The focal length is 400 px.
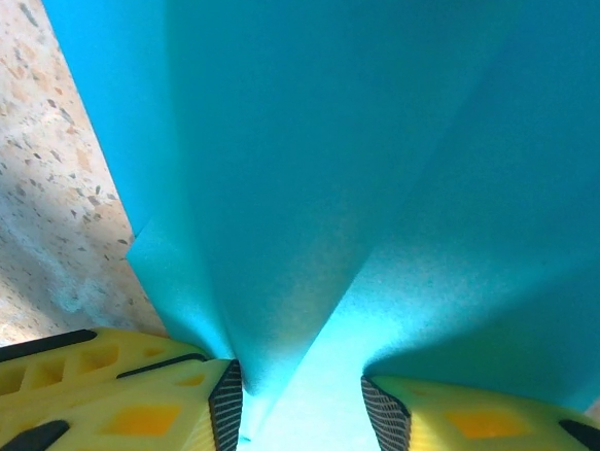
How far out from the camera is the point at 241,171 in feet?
0.216

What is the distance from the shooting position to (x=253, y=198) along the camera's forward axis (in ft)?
0.223

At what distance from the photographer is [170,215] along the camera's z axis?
3.22 inches

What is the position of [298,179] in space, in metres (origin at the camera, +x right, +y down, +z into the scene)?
(0.000, -0.007, 0.062)

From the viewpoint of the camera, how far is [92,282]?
4.78 inches

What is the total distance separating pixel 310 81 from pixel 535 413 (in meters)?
0.062

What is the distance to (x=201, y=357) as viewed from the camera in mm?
111

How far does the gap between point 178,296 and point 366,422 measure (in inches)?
2.22

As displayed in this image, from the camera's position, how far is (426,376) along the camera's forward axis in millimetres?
77

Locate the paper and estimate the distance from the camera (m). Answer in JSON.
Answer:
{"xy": [315, 163], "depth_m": 0.059}

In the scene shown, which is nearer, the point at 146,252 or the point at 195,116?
the point at 195,116

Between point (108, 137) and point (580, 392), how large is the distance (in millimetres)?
94

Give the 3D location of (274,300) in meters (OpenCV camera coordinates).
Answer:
(-0.005, 0.015, 0.082)

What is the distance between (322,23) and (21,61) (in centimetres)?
6.0

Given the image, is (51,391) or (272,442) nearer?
(51,391)

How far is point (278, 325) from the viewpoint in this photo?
0.287 feet

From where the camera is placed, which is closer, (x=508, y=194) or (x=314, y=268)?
(x=508, y=194)

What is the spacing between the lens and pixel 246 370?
0.354ft
